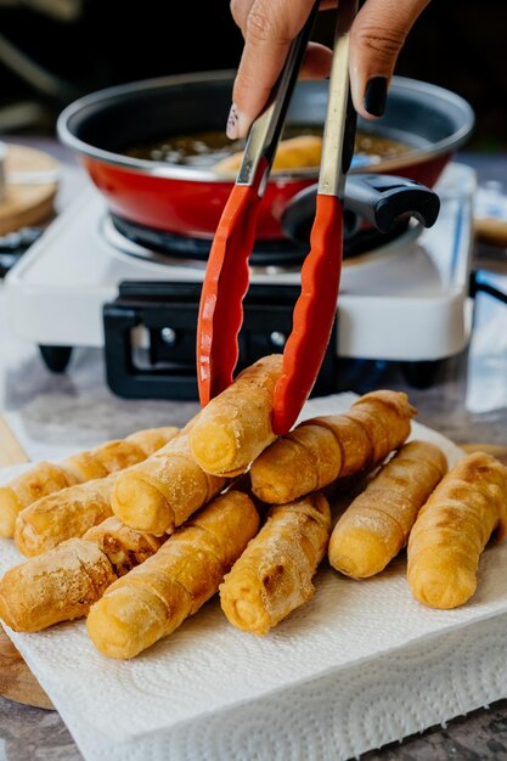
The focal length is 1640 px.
| the frying pan rim distance to camera (inches) | 35.8 |
| the golden fried cheese stick seen at (173,579) observed depth (inches) | 28.0 |
| measured depth of the red silicone tong tip seen at (311,314) (inches) | 29.0 |
| depth to the surface at (175,255) (inches) | 38.9 |
| Distance (the golden fried cheese stick seen at (173,579), the red silicone tong tip seen at (311,314)) (inches) | 5.3 |
| the surface at (331,616) depth value (inches) | 28.5 |
| measured distance the surface at (130,640) to the frying pan rim seen at (227,179) (inches) | 12.3 |
| the surface at (130,640) depth estimate (inches) | 27.3 |
